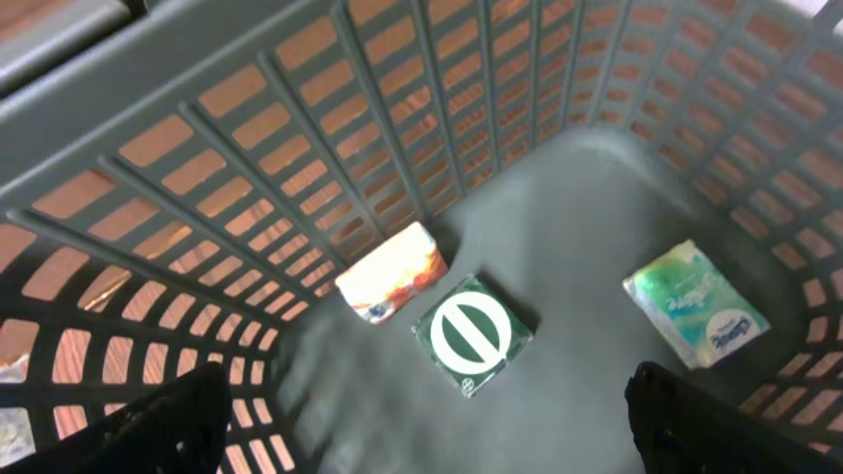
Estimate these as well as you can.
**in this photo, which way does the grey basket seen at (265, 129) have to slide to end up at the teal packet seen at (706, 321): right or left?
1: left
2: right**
2

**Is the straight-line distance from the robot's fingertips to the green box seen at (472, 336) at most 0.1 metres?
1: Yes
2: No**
2

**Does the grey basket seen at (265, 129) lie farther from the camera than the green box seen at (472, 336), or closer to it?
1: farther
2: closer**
2

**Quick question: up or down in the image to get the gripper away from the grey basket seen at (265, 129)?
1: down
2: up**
1

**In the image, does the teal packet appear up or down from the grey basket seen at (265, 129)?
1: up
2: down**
2

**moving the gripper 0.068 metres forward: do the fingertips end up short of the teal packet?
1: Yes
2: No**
1

